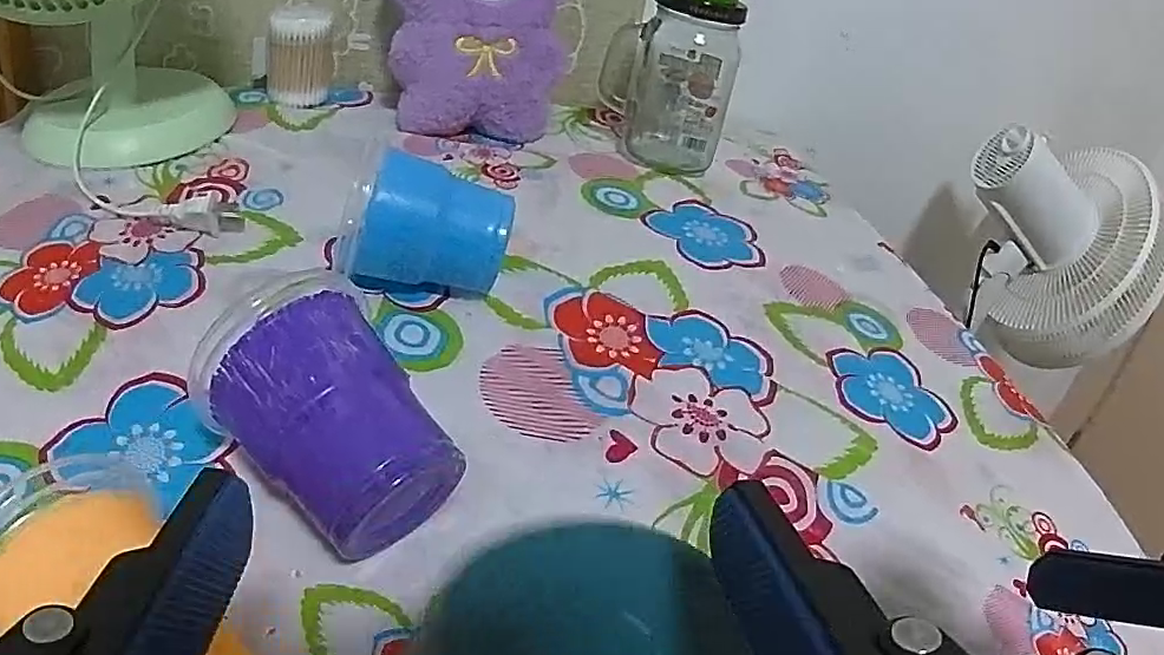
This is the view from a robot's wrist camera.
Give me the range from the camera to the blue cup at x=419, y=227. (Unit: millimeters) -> 343
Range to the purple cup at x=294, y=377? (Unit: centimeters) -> 22.5
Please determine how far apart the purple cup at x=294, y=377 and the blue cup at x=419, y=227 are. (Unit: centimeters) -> 13.5
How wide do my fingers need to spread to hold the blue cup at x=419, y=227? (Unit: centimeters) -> 8.0
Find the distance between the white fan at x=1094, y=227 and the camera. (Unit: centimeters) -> 58.9
